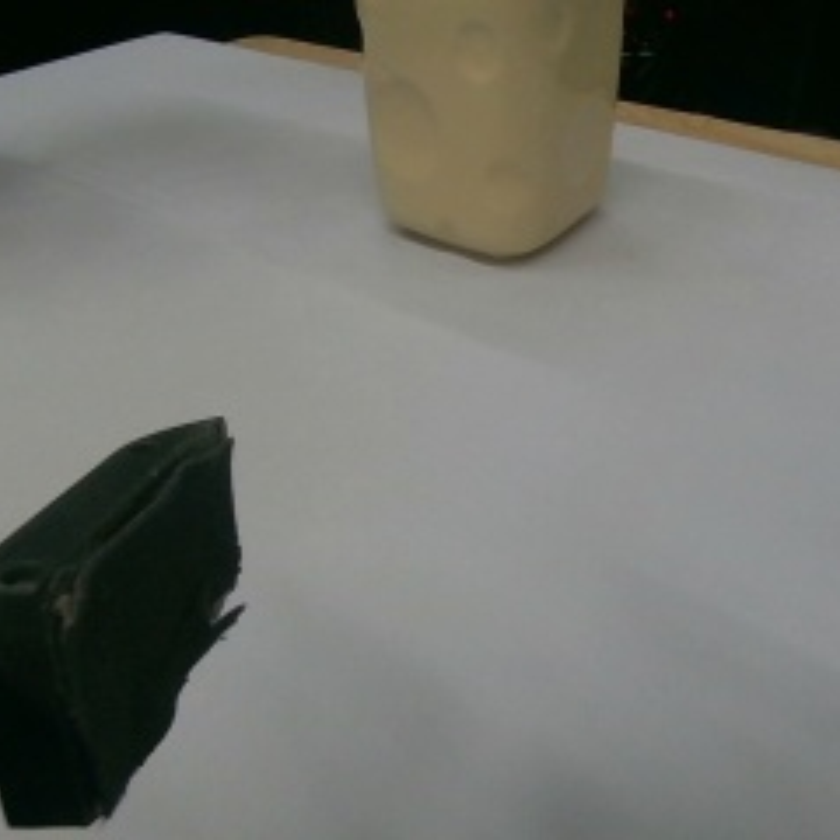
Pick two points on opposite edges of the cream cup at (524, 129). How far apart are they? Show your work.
Physical size ≈ 9.7 cm
Endpoints: (369, 129), (610, 129)
Apparent size = 610 - 369 = 241 px
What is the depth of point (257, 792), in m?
0.150
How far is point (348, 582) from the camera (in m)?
0.189
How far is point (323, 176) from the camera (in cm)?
38.6
